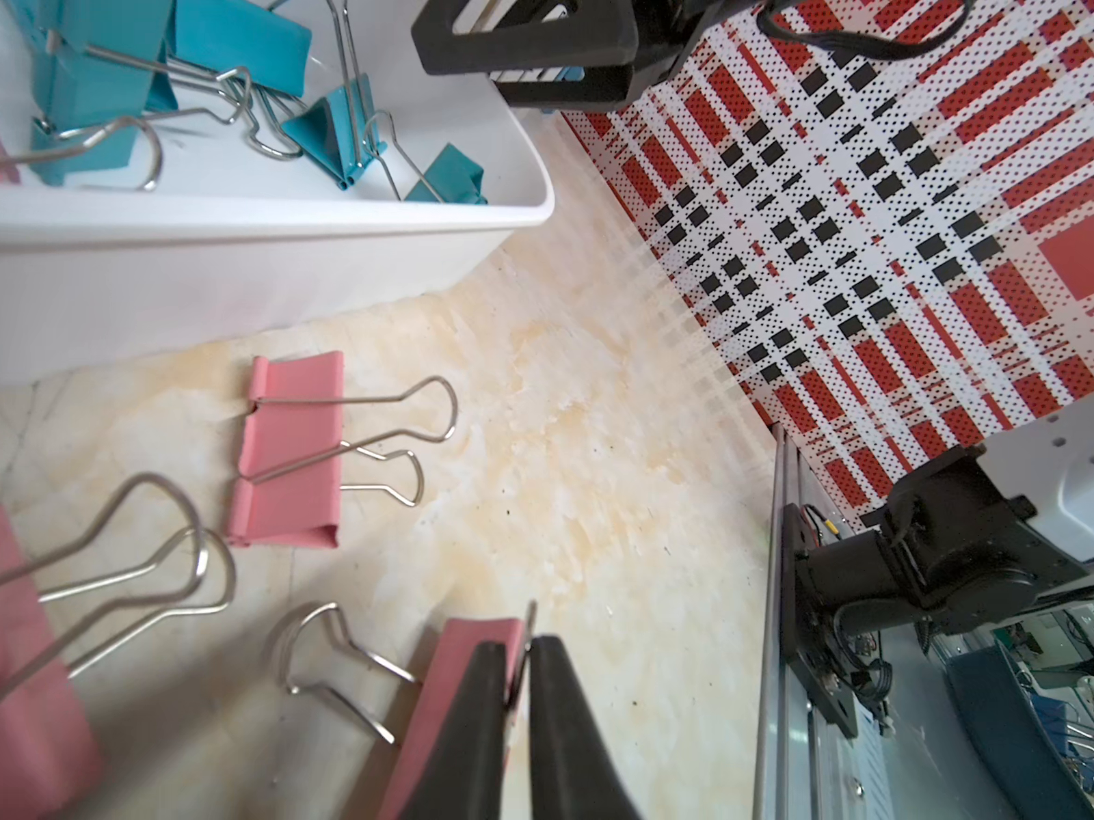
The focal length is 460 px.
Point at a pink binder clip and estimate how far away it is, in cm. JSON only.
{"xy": [289, 488], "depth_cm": 11.8}
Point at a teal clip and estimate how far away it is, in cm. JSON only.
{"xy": [453, 175], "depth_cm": 18.6}
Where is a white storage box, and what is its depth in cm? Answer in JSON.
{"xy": [11, 283], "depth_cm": 6.8}
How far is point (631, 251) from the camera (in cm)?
51.0
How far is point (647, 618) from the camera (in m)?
0.218
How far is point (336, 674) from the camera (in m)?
0.116
